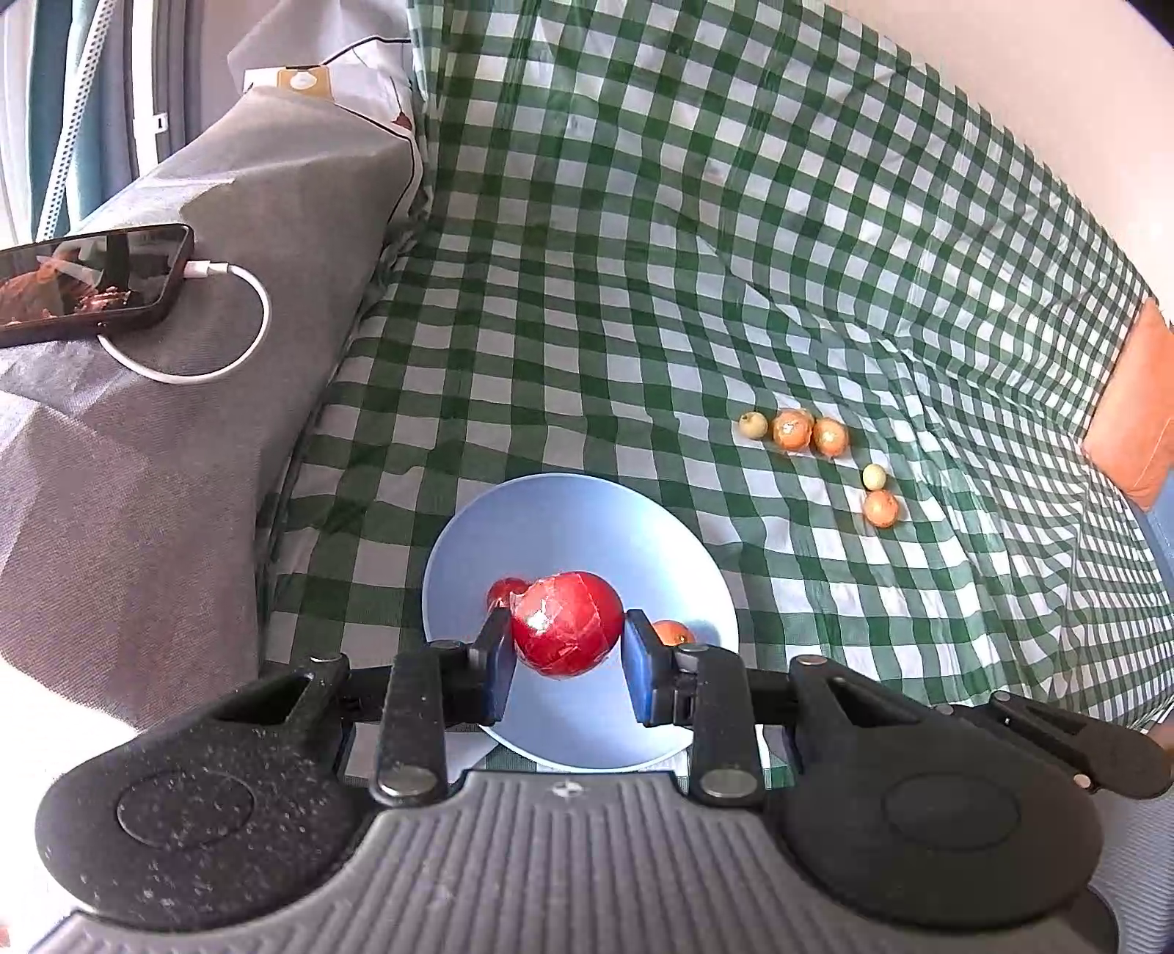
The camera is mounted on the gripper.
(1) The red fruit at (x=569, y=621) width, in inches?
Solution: 1.1 in.
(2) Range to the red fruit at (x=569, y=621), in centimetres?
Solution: 13.0 cm.
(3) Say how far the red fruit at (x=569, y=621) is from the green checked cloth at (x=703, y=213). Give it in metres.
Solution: 0.611 m.
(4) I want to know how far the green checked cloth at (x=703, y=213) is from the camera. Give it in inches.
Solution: 23.3 in.
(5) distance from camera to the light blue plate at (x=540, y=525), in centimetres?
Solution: 35.5 cm.
